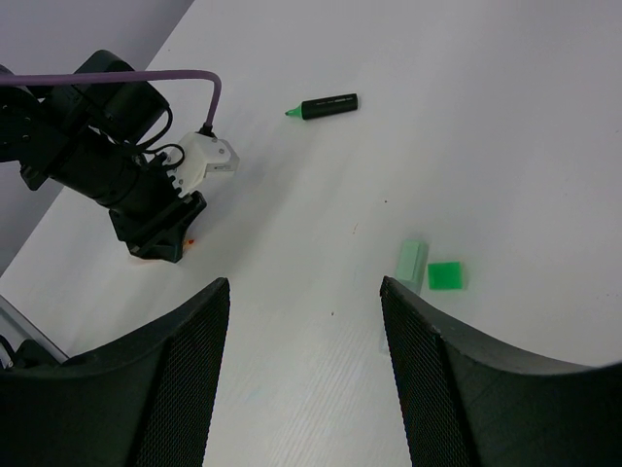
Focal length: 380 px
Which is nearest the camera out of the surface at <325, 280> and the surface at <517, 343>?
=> the surface at <517, 343>
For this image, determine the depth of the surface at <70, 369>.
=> 6.7 cm
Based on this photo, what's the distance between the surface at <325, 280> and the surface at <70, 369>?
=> 35.4 cm
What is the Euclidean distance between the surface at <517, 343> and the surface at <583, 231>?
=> 12.2 cm
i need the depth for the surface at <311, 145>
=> 49.3 cm
